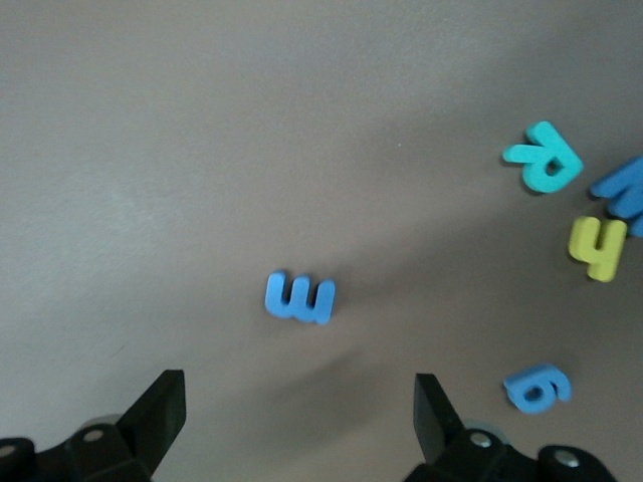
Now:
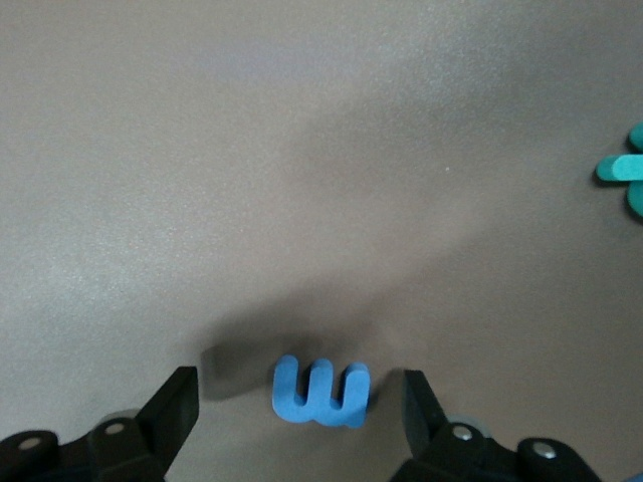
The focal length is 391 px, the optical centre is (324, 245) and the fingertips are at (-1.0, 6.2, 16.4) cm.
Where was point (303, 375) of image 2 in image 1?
[288, 284]
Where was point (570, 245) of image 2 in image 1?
[480, 205]
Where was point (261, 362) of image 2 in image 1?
[259, 274]
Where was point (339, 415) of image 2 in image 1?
[311, 313]
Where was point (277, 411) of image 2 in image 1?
[268, 307]
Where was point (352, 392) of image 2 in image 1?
[321, 298]
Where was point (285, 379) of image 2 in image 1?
[275, 285]
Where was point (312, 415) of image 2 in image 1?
[293, 312]
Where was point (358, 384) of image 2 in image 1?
[326, 293]
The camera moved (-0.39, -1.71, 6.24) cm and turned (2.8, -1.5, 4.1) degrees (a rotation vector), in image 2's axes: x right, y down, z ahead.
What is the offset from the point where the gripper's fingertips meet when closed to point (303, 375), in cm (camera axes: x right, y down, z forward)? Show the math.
Match in image 1: (288, 284)
Lens distortion: small
With the camera's turn undone = (288, 284) rotated by (-2.8, 1.5, -4.1) degrees = (302, 305)
Disparity in y = 305 - 375 = -70 px
Pixels from centre = 305 - 245 = 60 px
Depth = (focal length * move down - pixels from centre * move ahead) / disparity = (391 * (-1.71) - 60 * 6.24) / (-70) = (-668.61 - 374.4) / (-70) = -1043.01 / (-70) = 14.9 cm
Right of the camera = (x - centre x) * depth / focal length = (303 - 324) * 14.9 / 391 = -0.8 cm
Down from the camera = (y - centre y) * depth / focal length = (375 - 245) * 14.9 / 391 = 5.0 cm
Offset = (right, down, depth) - fingertips = (-0.8, 5.0, 14.9) - (-1.0, 6.2, 16.4) = (0.2, -1.2, -1.5) cm
If I closed now, would that point be between the fingertips? maybe
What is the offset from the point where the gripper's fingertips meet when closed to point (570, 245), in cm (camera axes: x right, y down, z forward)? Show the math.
Match in image 1: (480, 205)
Lens distortion: small
With the camera's turn undone = (480, 205) rotated by (-2.8, 1.5, -4.1) degrees = (489, 212)
Disparity in x = 489 - 570 = -81 px
Pixels from centre = 489 - 324 = 165 px
Depth = (focal length * move right - pixels from centre * move ahead) / disparity = (391 * (-0.39) - 165 * 6.24) / (-81) = (-152.49 - 1029.6) / (-81) = -1182.09 / (-81) = 14.6 cm
Right of the camera = (x - centre x) * depth / focal length = (570 - 324) * 14.6 / 391 = 9.2 cm
Down from the camera = (y - centre y) * depth / focal length = (245 - 245) * 14.6 / 391 = 0.0 cm
Offset = (right, down, depth) - fingertips = (9.2, 0.0, 14.6) - (-1.0, 6.2, 16.4) = (10.2, -6.2, -1.8) cm
If I closed now, would that point be between the fingertips? no
